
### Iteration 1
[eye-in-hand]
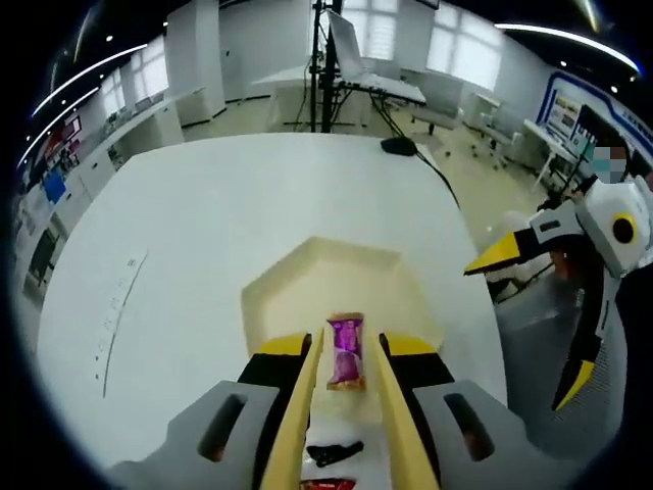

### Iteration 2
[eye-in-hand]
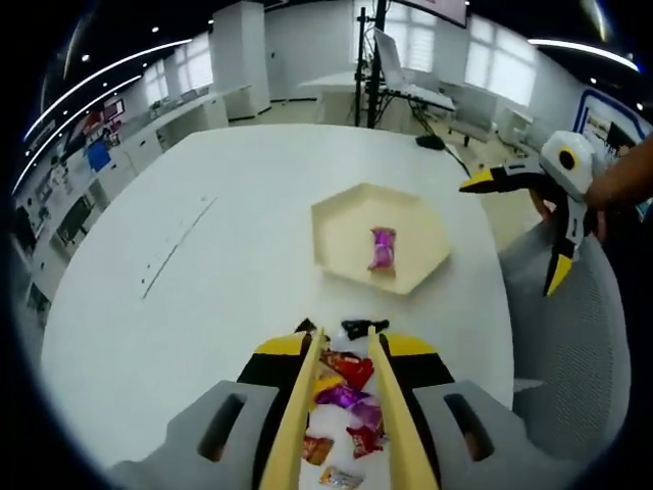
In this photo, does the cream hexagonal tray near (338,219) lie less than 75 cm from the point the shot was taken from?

yep

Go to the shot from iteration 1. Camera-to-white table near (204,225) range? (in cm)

31.7 cm

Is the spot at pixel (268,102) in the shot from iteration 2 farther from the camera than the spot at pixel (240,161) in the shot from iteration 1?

yep

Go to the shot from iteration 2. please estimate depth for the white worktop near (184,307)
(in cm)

24.3 cm

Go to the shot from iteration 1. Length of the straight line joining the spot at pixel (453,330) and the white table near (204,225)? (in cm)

41.3 cm

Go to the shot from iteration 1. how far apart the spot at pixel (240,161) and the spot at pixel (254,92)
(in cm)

432.3 cm

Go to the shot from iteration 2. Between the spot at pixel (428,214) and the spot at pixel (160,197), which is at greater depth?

the spot at pixel (160,197)

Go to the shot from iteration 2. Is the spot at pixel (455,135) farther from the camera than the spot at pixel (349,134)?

yep

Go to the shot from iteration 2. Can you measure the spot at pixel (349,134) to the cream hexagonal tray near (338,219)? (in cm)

41.7 cm

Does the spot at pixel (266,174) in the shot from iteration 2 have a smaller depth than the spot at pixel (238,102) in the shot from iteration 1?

yep

